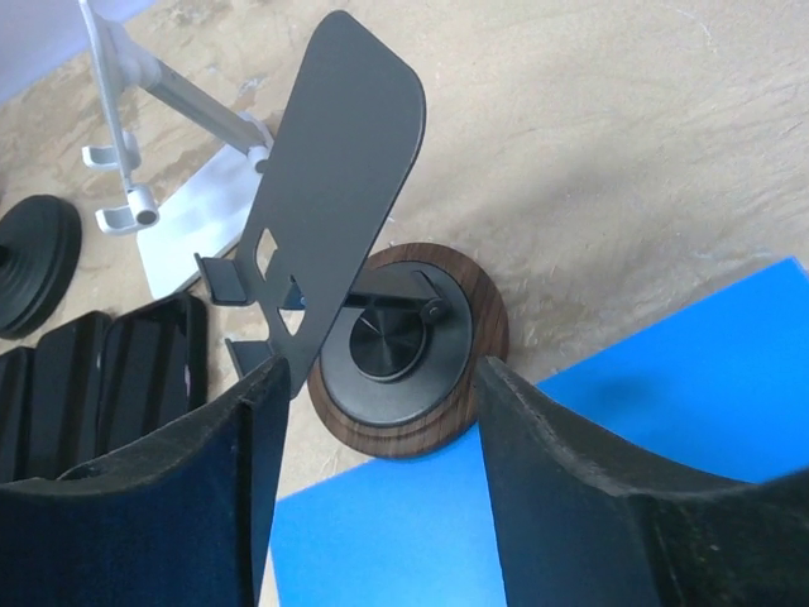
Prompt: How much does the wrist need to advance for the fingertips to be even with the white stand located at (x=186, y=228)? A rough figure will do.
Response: 6 in

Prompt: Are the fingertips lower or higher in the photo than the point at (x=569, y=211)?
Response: lower

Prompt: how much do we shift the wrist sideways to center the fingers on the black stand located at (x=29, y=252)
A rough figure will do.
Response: 10 in left

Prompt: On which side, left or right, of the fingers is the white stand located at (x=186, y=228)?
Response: left

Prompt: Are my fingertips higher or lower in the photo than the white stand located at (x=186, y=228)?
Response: lower

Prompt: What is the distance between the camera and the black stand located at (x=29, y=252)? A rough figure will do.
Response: 15 in

